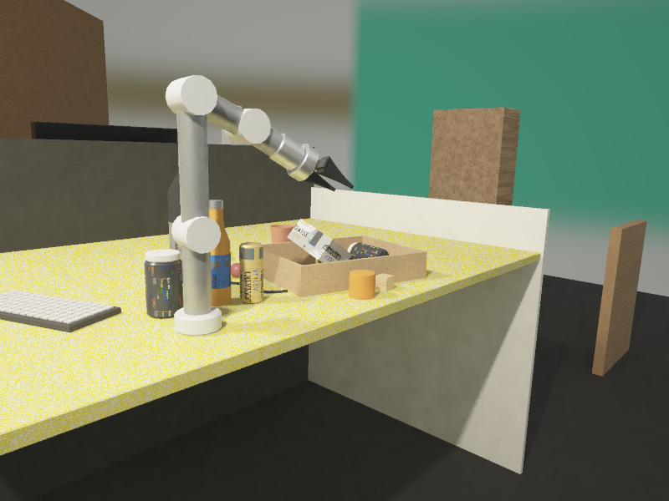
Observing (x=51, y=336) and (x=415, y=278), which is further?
(x=415, y=278)

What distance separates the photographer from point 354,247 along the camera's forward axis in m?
1.551

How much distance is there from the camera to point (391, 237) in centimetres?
210.0

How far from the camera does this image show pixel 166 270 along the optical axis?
40.36 inches

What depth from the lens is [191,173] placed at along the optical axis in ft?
2.992

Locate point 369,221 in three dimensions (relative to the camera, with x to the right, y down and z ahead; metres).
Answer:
(0.160, -0.133, 2.369)

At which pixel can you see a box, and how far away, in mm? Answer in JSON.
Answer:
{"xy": [318, 243], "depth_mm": 1327}

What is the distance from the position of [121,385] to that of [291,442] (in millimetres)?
1578

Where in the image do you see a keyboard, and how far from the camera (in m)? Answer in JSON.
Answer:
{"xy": [52, 311], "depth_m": 1.028}

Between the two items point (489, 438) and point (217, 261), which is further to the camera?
point (489, 438)

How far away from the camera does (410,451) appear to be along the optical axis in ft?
7.059

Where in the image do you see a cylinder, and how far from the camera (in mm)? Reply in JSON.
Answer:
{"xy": [362, 284], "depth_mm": 1205}

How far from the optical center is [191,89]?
872mm

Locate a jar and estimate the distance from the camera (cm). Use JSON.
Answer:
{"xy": [163, 283], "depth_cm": 102.7}

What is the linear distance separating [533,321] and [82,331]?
153.3 centimetres

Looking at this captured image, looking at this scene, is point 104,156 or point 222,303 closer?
point 222,303

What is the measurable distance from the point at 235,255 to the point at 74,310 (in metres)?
0.675

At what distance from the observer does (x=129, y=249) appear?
1734 millimetres

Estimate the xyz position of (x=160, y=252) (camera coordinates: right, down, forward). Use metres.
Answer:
(-0.354, 0.004, 1.046)

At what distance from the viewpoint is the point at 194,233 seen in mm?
919

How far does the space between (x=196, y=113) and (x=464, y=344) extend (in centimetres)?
157.6
